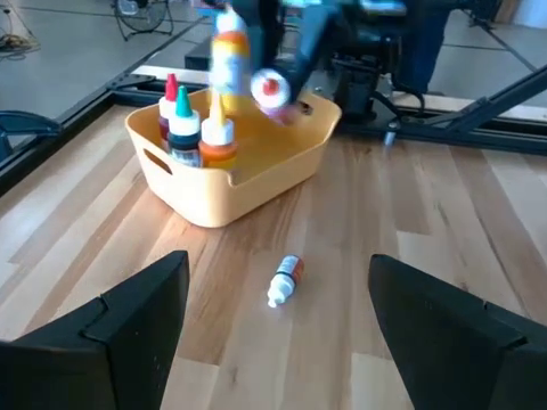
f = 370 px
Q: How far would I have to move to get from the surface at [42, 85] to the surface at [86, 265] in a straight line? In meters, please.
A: Estimated: 3.032 meters.
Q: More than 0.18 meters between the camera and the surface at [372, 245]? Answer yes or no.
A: Yes.
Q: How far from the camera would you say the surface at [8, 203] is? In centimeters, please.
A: The depth is 36.4 centimeters.
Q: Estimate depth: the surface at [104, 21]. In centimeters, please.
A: 418.8 centimeters.
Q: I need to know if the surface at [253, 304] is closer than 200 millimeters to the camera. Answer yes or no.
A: No.
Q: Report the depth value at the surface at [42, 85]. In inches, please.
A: Around 106.3 inches.
